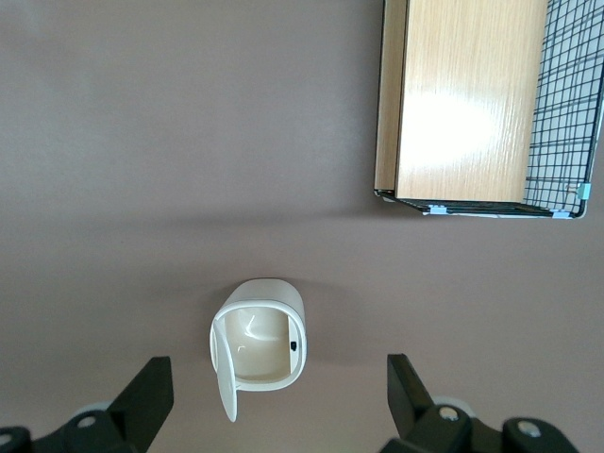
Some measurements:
<question>What's the left-right separation from the fingertips to the lid?
1. right: 98 millimeters
2. left: 98 millimeters</question>
<answer>2. left: 98 millimeters</answer>
<question>Given the wrist camera frame, should the end effector be moved up or down to point directly at the lid?
1. up
2. down</question>
<answer>2. down</answer>
<question>Teleop check — nudging the hand 100 millimeters forward, would it still be short of the lid?
1. No
2. Yes</question>
<answer>2. Yes</answer>
